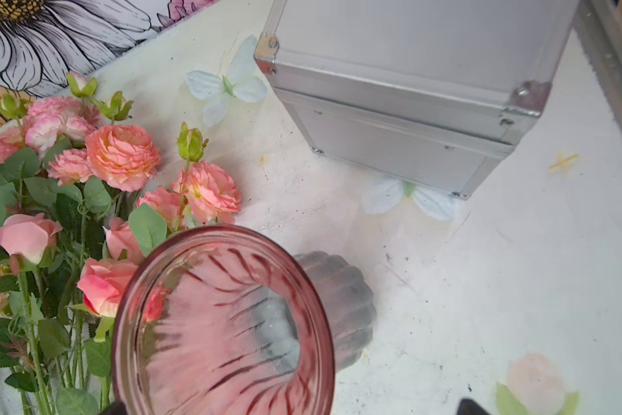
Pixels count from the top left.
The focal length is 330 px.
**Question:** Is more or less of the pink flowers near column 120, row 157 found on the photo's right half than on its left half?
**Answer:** less

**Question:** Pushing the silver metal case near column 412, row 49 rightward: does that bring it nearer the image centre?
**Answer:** no

